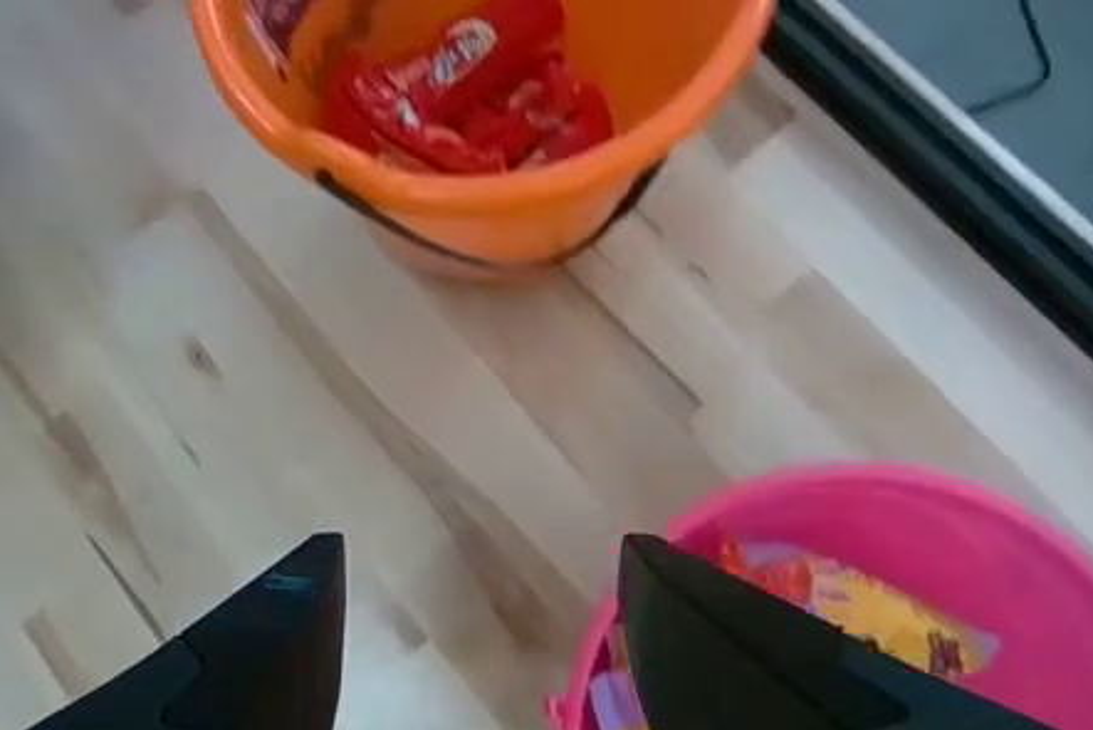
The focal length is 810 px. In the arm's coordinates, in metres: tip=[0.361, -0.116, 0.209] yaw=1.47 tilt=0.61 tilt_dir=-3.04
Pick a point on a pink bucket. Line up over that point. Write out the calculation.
Pink bucket: at (911, 523)
Where the gripper would land: (531, 612)
Offset right in the picture ≈ 0.105 m
Offset up in the picture ≈ 0.021 m
Picture right, in the arm's axes = (cos(yaw), sin(yaw)) = (cos(1.47), sin(1.47)) = (0.101, 0.995)
Picture up, in the arm's axes = (-sin(yaw), cos(yaw)) = (-0.995, 0.101)
Move = offset right × picture right + offset up × picture up = 0.105 × (0.101, 0.995) + 0.021 × (-0.995, 0.101) = (-0.010, 0.107) m
Target = tip + move = (0.361, -0.116) + (-0.010, 0.107) = (0.351, -0.009) m
Length of the move = √((-0.010)² + 0.107²) = 0.107 m
Lined up before the move (within 0.02 m)? 0.107 ≥ 0.02, so no
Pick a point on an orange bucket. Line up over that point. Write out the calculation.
Orange bucket: at (663, 50)
Where the gripper would land: (531, 612)
Offset right in the picture ≈ 0.052 m
Offset up in the picture ≈ 0.184 m
Picture right, in the arm's axes = (cos(yaw), sin(yaw)) = (cos(1.47), sin(1.47)) = (0.101, 0.995)
Picture up, in the arm's axes = (-sin(yaw), cos(yaw)) = (-0.995, 0.101)
Move = offset right × picture right + offset up × picture up = 0.052 × (0.101, 0.995) + 0.184 × (-0.995, 0.101) = (-0.178, 0.070) m
Target = tip + move = (0.361, -0.116) + (-0.178, 0.070) = (0.183, -0.046) m
Length of the move = √((-0.178)² + 0.070²) = 0.191 m
Lined up before the move (within 0.02 m)? 0.191 ≥ 0.02, so no
